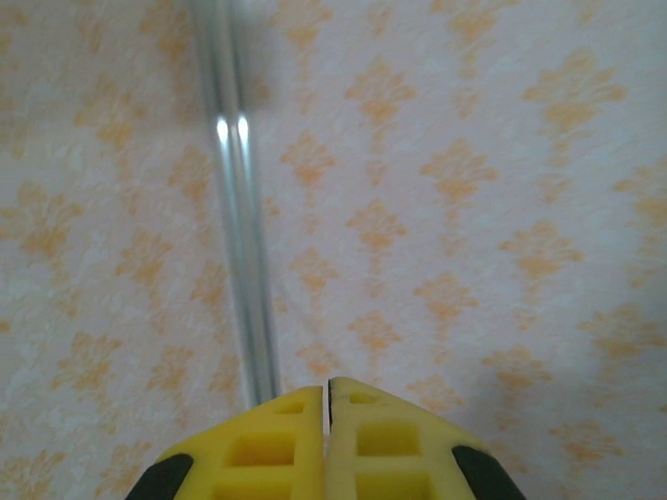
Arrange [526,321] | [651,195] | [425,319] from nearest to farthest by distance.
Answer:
1. [651,195]
2. [526,321]
3. [425,319]

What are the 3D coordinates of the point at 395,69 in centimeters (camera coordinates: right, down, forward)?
(5.4, -14.7, 33.1)

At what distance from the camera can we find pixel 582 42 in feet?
0.887

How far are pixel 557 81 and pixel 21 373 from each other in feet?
1.397

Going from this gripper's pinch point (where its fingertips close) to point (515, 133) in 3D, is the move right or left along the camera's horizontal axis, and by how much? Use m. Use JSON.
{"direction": "right", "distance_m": 0.141}

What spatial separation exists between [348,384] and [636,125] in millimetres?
299

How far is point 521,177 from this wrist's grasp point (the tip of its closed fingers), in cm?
28.6

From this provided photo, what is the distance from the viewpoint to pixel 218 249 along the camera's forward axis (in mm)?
441

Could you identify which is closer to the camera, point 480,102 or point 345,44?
point 480,102

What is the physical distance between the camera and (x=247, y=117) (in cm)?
40.4

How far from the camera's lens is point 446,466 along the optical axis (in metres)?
0.058

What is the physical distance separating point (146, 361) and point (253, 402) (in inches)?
7.97

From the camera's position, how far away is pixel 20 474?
0.294m

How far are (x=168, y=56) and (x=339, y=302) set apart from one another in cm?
28.7

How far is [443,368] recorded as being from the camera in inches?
16.68

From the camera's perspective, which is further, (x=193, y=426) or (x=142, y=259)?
(x=193, y=426)

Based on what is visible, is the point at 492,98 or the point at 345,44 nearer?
the point at 492,98

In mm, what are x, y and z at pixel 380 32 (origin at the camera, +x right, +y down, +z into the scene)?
(42, -174, 325)

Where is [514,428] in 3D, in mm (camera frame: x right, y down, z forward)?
(188, 180, 412)

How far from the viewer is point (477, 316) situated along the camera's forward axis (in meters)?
0.383

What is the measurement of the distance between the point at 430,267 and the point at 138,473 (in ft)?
1.133

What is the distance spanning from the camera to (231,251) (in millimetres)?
452

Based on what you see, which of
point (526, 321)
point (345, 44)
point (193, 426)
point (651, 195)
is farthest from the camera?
point (193, 426)

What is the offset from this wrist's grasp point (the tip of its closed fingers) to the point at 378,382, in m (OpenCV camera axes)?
(0.057, 0.118, 0.379)

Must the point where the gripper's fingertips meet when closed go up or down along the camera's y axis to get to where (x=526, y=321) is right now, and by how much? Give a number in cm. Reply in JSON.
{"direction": "down", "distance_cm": 2.8}

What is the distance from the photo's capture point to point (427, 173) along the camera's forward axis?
35.2 centimetres

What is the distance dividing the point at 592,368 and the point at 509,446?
13.0 cm
